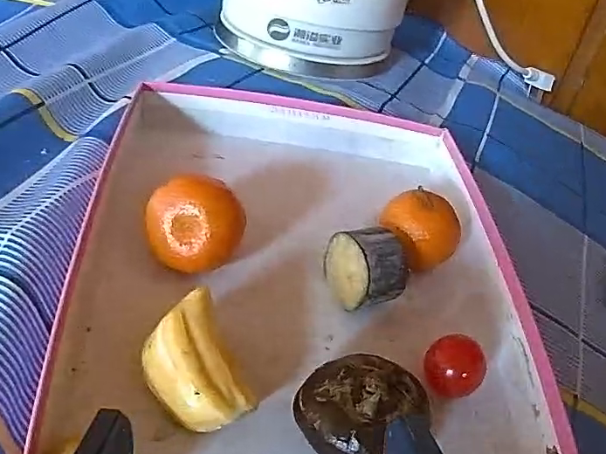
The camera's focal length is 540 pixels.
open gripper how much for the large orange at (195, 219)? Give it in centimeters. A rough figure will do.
Around 4 centimeters across.

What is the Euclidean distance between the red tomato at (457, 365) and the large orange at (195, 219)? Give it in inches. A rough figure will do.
Around 5 inches, point to point.

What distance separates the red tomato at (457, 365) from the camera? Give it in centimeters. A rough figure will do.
About 20 centimeters.

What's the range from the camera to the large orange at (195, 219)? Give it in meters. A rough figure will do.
It's roughly 0.21 meters from the lens.

